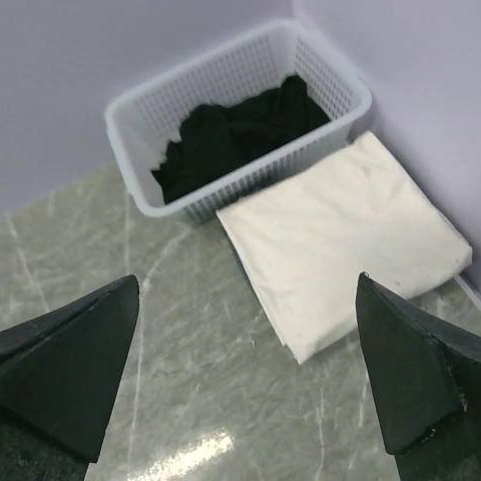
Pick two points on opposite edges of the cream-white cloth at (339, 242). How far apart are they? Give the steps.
Real size ≈ 24.0 cm
Opposite edges: (254, 290), (423, 195)
Size in the image = √((423 - 254)² + (290 - 195)²) = 194 px
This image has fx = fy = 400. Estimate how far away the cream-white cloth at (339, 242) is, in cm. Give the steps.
Distance = focal length · real size / size in the image = 400 · 24.0 / 194 = 49.5 cm
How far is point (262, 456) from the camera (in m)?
0.437
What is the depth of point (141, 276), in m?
0.584
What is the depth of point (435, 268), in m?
0.452
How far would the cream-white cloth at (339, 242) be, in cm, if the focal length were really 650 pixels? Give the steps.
Distance = focal length · real size / size in the image = 650 · 24.0 / 194 = 80.4 cm
